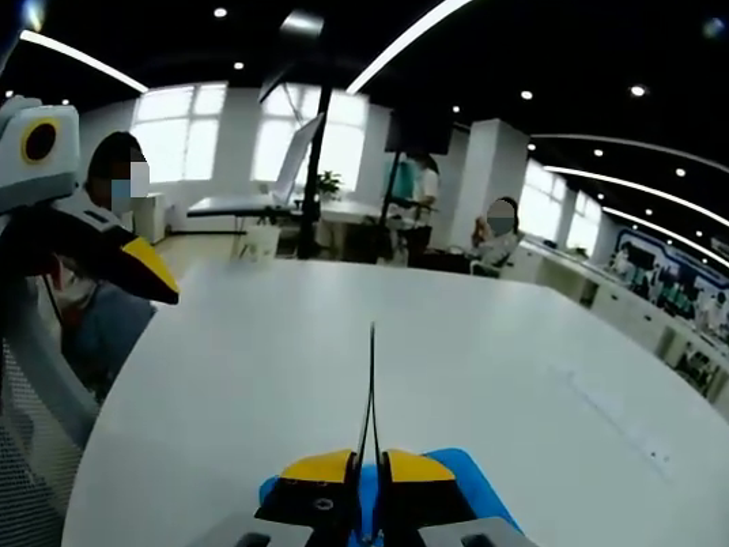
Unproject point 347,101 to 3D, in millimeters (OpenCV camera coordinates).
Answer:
(-249, -2604, 3748)

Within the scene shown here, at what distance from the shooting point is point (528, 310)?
24.35 inches

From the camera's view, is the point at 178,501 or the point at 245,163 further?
the point at 245,163

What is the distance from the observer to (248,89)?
327.0cm

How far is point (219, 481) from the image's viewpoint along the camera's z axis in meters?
0.137

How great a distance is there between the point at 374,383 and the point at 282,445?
123 millimetres

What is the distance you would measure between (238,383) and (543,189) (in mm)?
6104

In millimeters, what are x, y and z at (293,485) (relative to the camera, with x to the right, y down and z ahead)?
(-21, 60, 64)

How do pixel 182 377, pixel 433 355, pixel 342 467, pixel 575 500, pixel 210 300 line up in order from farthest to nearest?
pixel 210 300 → pixel 433 355 → pixel 182 377 → pixel 575 500 → pixel 342 467

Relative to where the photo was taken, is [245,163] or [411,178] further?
[245,163]

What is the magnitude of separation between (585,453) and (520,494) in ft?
0.391

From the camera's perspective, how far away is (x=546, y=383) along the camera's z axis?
32.1 centimetres

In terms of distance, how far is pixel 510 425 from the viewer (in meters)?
0.238

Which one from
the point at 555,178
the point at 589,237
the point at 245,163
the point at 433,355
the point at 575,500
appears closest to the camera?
the point at 575,500

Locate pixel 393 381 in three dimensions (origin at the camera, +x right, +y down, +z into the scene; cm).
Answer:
(3.1, 11.4, 28.7)

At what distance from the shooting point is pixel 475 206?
12.481 feet

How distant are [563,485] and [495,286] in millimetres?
658

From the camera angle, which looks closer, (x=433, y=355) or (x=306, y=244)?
(x=433, y=355)

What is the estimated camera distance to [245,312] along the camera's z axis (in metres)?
0.374

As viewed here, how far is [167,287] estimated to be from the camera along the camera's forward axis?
0.442 ft

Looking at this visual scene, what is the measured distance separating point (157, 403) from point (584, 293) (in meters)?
4.239

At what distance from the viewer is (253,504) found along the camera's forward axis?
128 mm

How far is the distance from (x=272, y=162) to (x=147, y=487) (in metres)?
4.174
